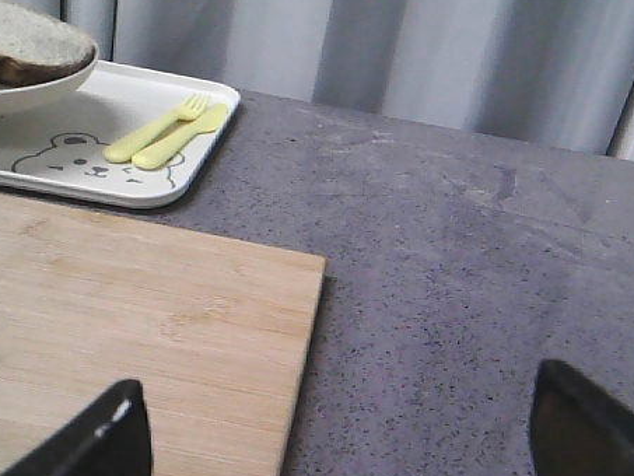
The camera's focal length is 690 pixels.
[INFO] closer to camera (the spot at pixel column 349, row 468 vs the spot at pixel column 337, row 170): the spot at pixel column 349, row 468
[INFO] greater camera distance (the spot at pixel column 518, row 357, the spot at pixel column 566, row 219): the spot at pixel column 566, row 219
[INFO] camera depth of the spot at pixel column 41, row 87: 0.502 m
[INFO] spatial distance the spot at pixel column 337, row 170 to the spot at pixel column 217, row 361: 0.300 m
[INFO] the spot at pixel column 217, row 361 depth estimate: 0.341 m
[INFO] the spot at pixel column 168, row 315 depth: 0.367 m
